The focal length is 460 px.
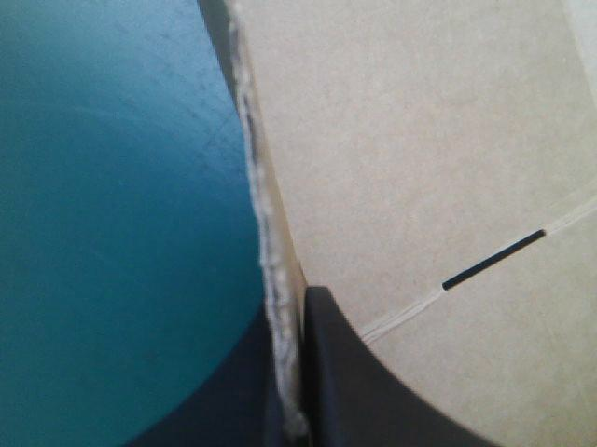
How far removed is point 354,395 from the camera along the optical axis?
7.1 cm

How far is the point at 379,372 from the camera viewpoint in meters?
0.078

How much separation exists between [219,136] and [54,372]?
162mm

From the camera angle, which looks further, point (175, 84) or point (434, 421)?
point (175, 84)

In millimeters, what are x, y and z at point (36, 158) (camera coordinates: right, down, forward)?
(-139, -22, 250)

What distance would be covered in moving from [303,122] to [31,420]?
0.228 m

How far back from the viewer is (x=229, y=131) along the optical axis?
0.802 ft

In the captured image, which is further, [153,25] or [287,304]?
[153,25]

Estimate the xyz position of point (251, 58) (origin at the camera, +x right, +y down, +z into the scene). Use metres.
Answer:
(-0.023, -0.075, 0.242)

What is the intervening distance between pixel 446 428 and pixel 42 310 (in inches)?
10.02

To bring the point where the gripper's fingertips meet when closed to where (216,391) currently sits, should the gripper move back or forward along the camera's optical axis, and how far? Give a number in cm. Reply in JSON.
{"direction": "back", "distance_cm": 4.7}

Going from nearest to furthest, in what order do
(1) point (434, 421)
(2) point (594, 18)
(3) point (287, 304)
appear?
(1) point (434, 421)
(3) point (287, 304)
(2) point (594, 18)

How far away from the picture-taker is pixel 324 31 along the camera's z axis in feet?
0.793

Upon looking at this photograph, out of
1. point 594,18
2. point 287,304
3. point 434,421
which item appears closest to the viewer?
point 434,421

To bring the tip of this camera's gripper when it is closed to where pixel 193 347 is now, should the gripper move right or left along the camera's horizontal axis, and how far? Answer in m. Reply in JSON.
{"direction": "left", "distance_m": 0.057}

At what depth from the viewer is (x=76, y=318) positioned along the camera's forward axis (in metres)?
0.256

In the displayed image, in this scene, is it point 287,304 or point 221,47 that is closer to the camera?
point 287,304

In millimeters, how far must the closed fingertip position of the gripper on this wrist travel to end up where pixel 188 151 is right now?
150

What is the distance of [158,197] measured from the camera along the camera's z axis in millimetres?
248

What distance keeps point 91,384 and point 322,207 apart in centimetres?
16.2

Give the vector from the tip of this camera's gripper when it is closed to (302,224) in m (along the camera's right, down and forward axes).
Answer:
(0.003, -0.018, 0.125)

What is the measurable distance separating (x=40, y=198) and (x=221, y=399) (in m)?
0.223

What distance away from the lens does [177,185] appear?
0.811ft

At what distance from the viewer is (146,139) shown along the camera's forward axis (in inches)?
9.71

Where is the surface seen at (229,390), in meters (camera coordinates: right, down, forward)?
(-0.010, 0.030, 0.073)

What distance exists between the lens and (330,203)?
0.803 feet

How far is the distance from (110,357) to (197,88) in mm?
155
